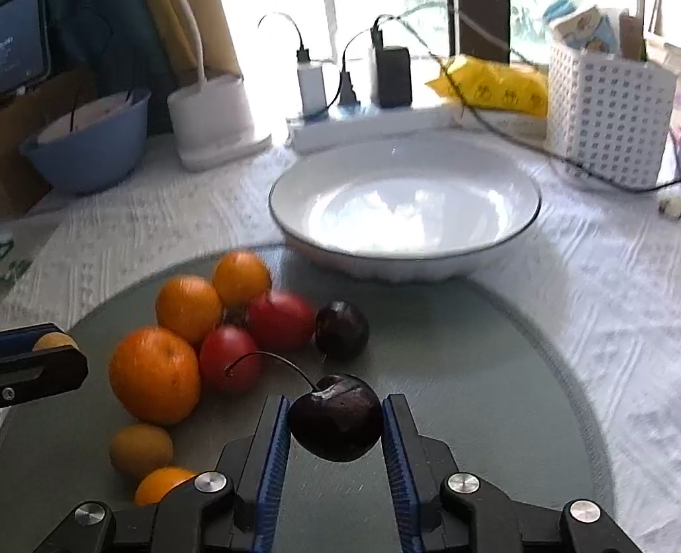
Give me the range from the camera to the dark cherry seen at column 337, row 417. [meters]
Approx. 0.107 m.

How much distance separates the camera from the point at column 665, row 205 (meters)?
Approx. 0.255 m.

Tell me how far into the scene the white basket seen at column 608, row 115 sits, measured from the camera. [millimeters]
Approx. 247 mm.

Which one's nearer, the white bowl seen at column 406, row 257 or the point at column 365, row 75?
The white bowl seen at column 406, row 257.

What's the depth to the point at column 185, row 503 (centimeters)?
Approx. 6.7 cm.

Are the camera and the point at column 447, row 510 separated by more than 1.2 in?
Yes.

